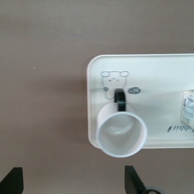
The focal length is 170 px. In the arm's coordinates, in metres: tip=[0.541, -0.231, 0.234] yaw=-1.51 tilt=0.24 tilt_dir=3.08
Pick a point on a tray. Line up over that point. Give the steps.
Tray: at (156, 67)
Where the gripper would land: (83, 98)
Gap right in the picture: about 0.154 m
Gap up in the picture: about 0.069 m
Picture right, in the arm's axes = (cos(yaw), sin(yaw)) = (cos(-1.51), sin(-1.51)) = (0.061, -0.998)
Picture up, in the arm's axes = (-sin(yaw), cos(yaw)) = (0.998, 0.061)
Move = gap right * picture right + gap up * picture up = 0.154 * (0.061, -0.998) + 0.069 * (0.998, 0.061) = (0.078, -0.149) m
New position = tip + move = (0.541, -0.231) + (0.078, -0.149) = (0.619, -0.380) m
Length of the move = sqrt(0.078^2 + (-0.149)^2) = 0.168 m
Lined up before moving (within 0.02 m)? 0.168 >= 0.02, so no
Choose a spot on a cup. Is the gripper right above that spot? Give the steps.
Cup: at (121, 135)
Where the gripper would land: (83, 98)
Gap right in the picture: about 0.087 m
Gap up in the picture: about -0.087 m
Picture right, in the arm's axes = (cos(yaw), sin(yaw)) = (cos(-1.51), sin(-1.51)) = (0.061, -0.998)
Picture up, in the arm's axes = (-sin(yaw), cos(yaw)) = (0.998, 0.061)
Move = gap right * picture right + gap up * picture up = 0.087 * (0.061, -0.998) + (-0.087) * (0.998, 0.061) = (-0.082, -0.092) m
New position = tip + move = (0.541, -0.231) + (-0.082, -0.092) = (0.459, -0.323) m
Length of the move = sqrt((-0.082)^2 + (-0.092)^2) = 0.123 m
Lined up (within 0.02 m)? 0.123 >= 0.02, so no
